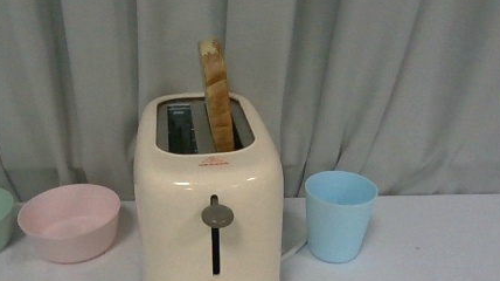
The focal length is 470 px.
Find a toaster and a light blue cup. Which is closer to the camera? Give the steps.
Toaster: at (210, 206), depth ~ 35.0 cm
Light blue cup: at (330, 225), depth ~ 48.7 cm
Depths: 35.0 < 48.7
Closer to the camera: toaster
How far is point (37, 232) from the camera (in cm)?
55.7
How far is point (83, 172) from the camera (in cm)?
60.3
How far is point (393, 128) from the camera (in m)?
0.563
